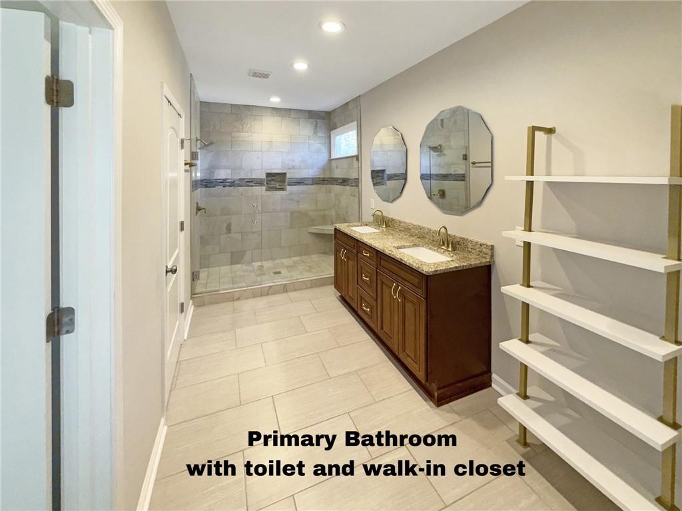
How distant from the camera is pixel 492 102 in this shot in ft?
7.05

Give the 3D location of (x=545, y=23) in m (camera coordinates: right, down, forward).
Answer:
(1.13, -1.28, 1.80)

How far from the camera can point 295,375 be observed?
7.93ft

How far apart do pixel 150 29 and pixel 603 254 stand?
2.26m

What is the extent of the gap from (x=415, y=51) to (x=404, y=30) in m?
0.40

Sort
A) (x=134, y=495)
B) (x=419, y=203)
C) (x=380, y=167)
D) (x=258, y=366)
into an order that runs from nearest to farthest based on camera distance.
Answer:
(x=134, y=495), (x=258, y=366), (x=419, y=203), (x=380, y=167)

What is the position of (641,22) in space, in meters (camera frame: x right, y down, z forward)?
(1.31, -1.01, 1.42)

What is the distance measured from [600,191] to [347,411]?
184 centimetres

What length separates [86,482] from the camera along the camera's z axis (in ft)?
3.60

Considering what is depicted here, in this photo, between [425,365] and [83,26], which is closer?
[83,26]

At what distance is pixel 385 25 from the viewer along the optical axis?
7.13ft

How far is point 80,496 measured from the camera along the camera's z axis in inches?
43.0

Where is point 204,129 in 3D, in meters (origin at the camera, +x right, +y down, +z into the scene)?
(-1.91, -1.76, 4.53)

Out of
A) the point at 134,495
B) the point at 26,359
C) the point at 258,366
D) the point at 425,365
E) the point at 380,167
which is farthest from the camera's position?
the point at 380,167

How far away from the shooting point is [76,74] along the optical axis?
3.21ft

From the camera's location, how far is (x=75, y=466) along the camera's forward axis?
1.08 meters

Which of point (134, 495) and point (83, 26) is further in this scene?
point (134, 495)

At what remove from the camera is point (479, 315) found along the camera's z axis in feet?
7.37

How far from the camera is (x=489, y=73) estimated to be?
7.06 ft

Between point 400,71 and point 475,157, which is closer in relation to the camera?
point 475,157

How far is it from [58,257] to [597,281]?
2.27 m

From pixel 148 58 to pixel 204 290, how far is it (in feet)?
9.18

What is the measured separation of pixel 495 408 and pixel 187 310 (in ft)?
9.14
